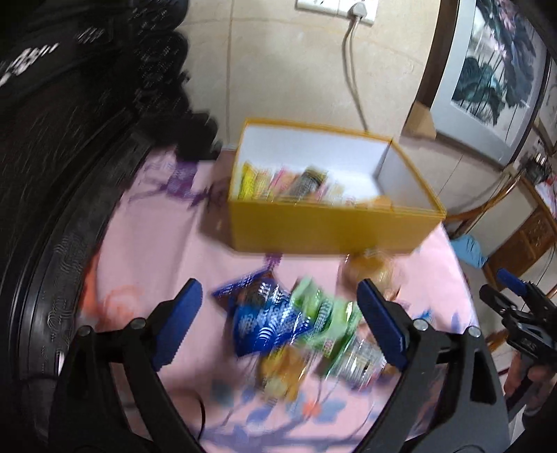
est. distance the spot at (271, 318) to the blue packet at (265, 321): 0.008 meters.
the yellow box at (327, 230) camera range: 0.276 meters.
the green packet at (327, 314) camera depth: 0.255 meters.
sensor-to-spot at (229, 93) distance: 0.423 meters.
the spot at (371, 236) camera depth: 0.292 meters.
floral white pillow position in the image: Not visible.
